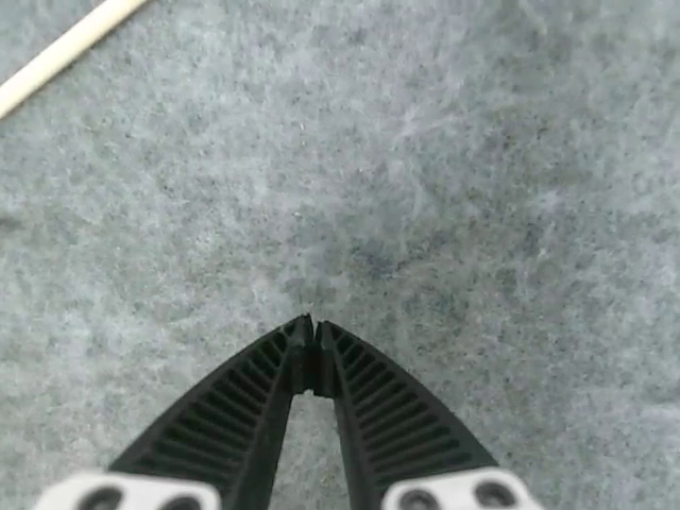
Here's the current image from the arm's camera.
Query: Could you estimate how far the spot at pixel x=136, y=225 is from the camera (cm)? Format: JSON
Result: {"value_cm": 13.4}
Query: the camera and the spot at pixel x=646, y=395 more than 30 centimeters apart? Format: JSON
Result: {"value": false}
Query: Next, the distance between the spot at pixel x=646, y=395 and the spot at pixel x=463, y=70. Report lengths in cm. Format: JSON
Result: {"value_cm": 10.9}
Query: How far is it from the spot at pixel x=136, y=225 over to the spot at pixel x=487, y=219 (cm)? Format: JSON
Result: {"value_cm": 9.9}
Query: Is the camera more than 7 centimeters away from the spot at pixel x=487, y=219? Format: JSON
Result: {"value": true}
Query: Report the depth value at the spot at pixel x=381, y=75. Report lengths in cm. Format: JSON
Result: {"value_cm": 13.6}
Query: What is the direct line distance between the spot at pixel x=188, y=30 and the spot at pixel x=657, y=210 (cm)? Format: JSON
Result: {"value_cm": 14.4}
